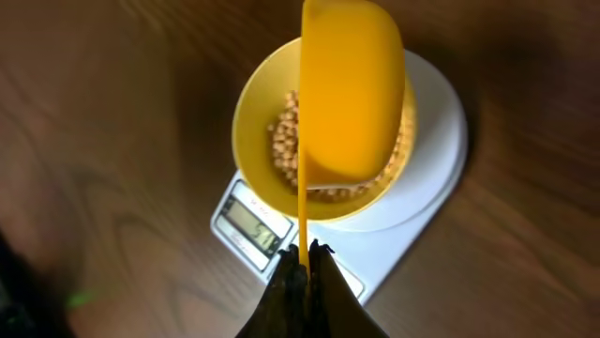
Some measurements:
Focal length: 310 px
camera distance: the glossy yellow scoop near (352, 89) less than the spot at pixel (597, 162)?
Yes
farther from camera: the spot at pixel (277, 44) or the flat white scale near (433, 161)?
The spot at pixel (277, 44)
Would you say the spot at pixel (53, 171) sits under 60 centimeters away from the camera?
Yes
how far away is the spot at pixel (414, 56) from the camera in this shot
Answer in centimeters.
About 21.4 centimeters
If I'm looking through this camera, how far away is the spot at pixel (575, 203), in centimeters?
About 20.1 centimeters
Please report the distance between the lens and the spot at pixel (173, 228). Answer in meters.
About 0.331 meters
